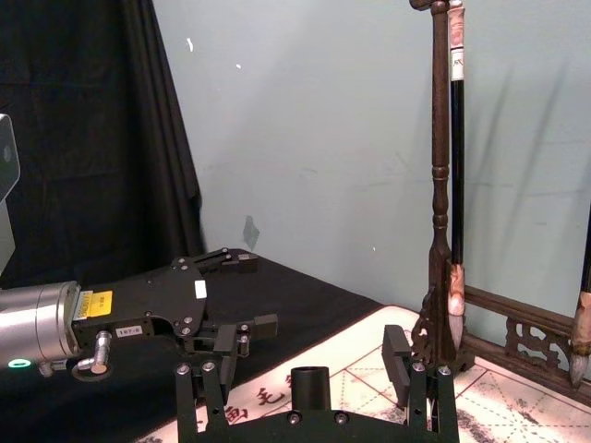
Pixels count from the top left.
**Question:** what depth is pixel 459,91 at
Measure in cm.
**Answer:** 24.5 cm

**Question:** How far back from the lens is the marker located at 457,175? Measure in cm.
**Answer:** 26.6 cm

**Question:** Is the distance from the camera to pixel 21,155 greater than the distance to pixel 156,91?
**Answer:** no

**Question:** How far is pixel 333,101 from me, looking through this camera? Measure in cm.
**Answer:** 50.4 cm

